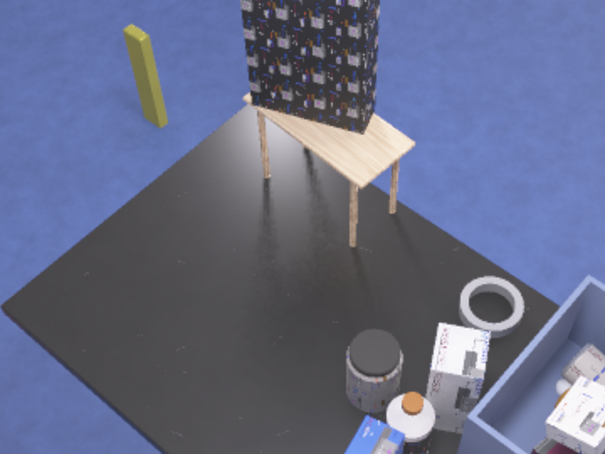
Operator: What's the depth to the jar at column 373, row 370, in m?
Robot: 1.33 m
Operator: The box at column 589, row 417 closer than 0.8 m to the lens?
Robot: no
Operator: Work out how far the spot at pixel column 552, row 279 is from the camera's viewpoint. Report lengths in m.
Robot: 2.67 m
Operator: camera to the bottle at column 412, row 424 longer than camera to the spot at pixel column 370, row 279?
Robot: no
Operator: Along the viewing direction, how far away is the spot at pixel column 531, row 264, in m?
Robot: 2.70 m
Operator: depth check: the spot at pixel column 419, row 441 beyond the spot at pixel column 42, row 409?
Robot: no
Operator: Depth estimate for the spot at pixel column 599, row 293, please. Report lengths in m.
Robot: 1.36 m
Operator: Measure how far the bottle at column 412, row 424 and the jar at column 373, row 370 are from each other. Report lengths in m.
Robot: 0.09 m
